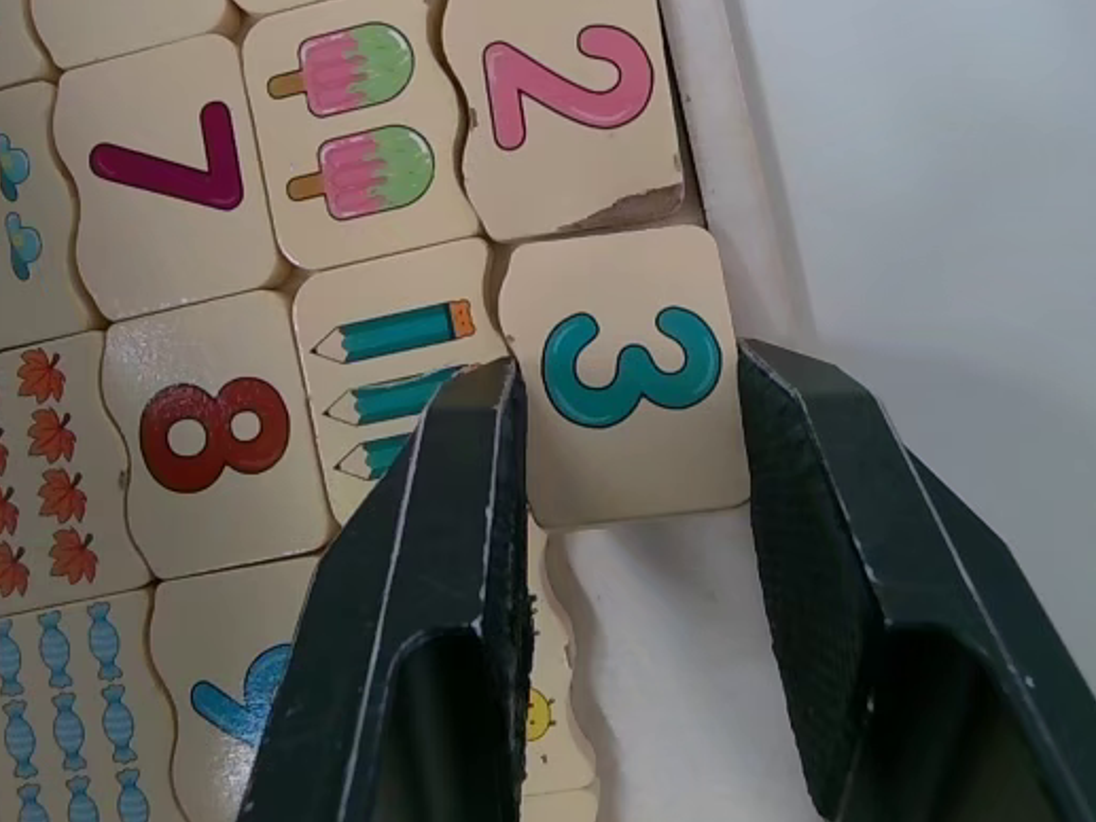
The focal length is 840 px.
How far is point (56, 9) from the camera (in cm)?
11.8
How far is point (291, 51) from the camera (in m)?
0.114
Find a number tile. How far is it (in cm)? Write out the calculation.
Pixel: (617, 325)
Edge pixels: (605, 236), (642, 516)
Span in pixels = √((642 − 605)² + (516 − 236)²) = 282 px
Actual span ≈ 3.4 cm
Depth = focal length × actual span ÷ span in pixels = 840 × 3.4 ÷ 282 = 10.1 cm
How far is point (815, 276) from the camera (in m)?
0.110
